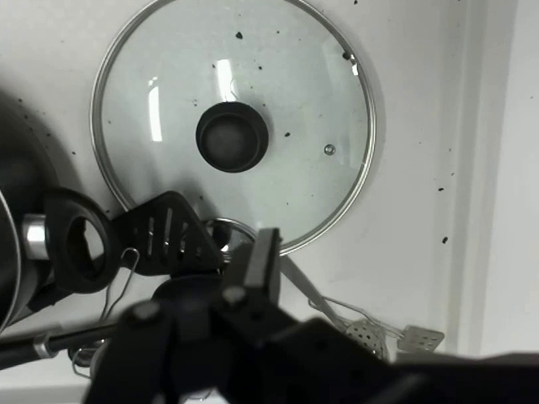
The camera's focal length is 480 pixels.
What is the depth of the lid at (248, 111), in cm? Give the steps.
Physical size ~ 24.1 cm
Edge pixels: (101, 70), (373, 147)
Apparent size = sqrt((373 - 101)**2 + (147 - 70)**2) = 283 px
Depth = focal length * physical size / apparent size = 480 * 24.1 / 283 = 40.9 cm
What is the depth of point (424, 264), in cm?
47.5
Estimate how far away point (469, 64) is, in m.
0.419
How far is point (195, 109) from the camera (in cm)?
42.2
